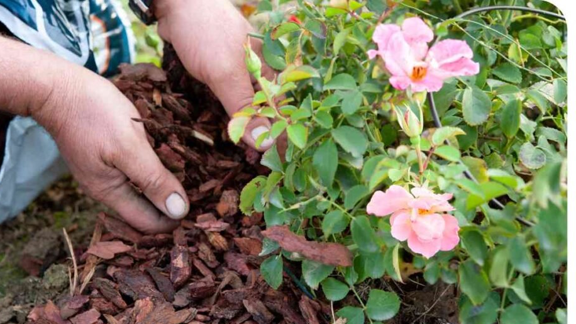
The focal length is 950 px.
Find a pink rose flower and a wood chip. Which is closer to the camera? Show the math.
Pink rose flower: pixel (419, 56), depth ~ 63.5 cm
Wood chip: pixel (310, 247), depth ~ 70.2 cm
Compare the depths: 63.5 < 70.2
Answer: pink rose flower
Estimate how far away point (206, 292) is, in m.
0.778
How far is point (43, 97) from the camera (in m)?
0.838
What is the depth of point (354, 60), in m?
0.719
